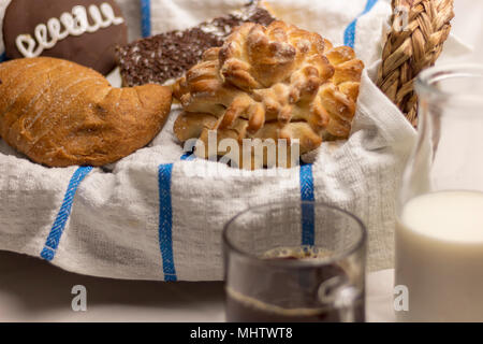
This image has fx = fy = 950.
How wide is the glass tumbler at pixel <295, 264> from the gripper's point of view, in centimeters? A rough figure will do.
Around 7 cm across.
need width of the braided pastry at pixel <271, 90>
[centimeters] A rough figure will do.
Something like 12 cm.
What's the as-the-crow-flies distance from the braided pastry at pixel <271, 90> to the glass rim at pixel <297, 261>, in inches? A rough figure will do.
Roughly 7 in in a straight line.
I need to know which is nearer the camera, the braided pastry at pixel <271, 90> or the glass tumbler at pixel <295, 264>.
Closer: the glass tumbler
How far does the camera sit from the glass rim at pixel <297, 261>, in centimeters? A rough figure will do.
The glass rim at pixel <297, 261> sits about 48 cm away.
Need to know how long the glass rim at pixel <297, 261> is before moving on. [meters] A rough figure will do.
It measures roughly 0.07 m.
